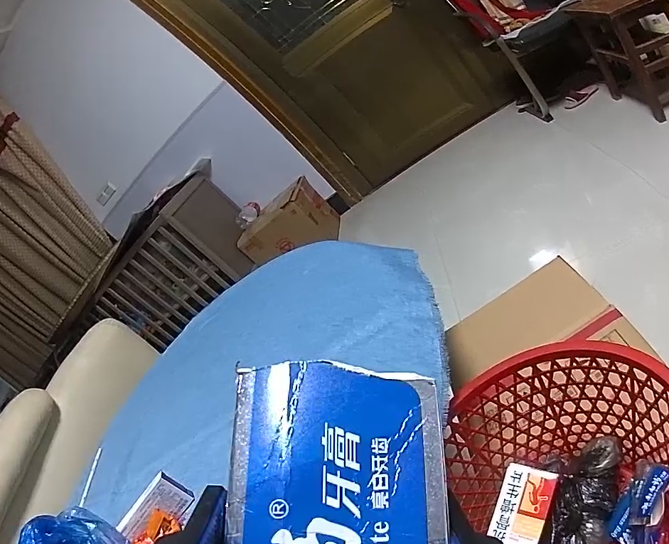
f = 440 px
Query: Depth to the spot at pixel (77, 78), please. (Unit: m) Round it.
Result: 2.4 m or so.
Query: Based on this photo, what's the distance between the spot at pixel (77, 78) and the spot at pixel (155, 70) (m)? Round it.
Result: Approximately 0.6 m.
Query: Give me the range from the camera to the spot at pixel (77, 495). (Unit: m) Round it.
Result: 0.7 m or so.
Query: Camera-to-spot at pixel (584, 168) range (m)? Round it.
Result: Maybe 1.5 m.
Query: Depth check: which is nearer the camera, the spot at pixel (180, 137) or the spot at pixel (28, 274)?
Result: The spot at pixel (180, 137) is closest.
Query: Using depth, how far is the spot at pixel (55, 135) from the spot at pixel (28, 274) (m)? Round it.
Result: They're about 1.3 m apart.
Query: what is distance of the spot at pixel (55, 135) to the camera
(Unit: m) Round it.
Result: It's 2.6 m away.
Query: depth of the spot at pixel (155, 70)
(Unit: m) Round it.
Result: Somewhere near 2.4 m.
